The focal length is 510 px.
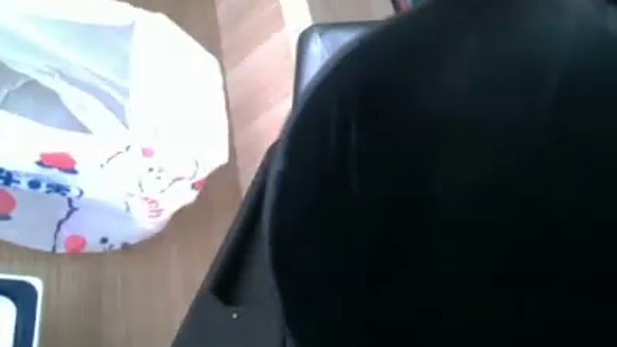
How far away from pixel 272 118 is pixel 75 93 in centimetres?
24.1

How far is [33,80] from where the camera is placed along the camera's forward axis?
0.524 m

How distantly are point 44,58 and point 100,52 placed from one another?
0.053 meters

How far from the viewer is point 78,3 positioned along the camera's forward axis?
490mm

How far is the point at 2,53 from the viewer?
1.646 ft

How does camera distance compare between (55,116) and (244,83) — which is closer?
(55,116)

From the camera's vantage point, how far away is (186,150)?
19.12 inches

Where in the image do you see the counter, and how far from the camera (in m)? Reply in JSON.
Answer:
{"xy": [108, 299], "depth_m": 0.498}

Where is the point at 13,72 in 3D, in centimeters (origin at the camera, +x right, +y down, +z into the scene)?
(-28.7, -9.8, 51.1)

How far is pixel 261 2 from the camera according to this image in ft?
2.561

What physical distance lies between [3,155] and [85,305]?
0.163m

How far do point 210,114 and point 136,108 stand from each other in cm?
8.4

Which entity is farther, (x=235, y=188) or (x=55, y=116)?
(x=235, y=188)

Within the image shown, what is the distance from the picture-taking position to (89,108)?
1.789 feet

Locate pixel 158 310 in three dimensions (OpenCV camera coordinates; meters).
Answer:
(-0.155, 0.141, 0.535)

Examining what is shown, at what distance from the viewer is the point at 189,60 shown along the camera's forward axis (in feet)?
1.796

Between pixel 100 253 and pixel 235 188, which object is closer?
pixel 100 253

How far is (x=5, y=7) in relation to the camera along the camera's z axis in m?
0.467
